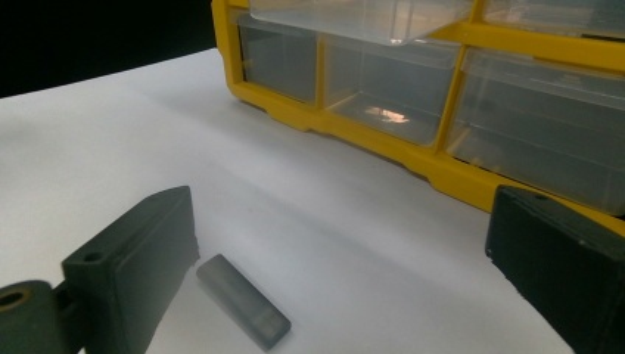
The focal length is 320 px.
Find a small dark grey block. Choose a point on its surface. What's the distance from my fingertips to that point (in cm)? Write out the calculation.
Where the fingertips would meet: at (337, 195), depth ≈ 11.2 cm
Small dark grey block: at (261, 320), depth ≈ 15.9 cm
Forward = object depth − fingertip depth = 15.9 − 11.2 = 4.7 cm
Right of the fingertips ≈ -3.4 cm
Down from the fingertips ≈ 6.5 cm
Straight-line distance = √(forward² + right² + down²) = √(4.7² + (-3.4)² + 6.5²) = 8.7 cm
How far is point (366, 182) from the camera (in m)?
0.261
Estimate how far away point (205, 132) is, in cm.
32.8
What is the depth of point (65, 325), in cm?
5.5
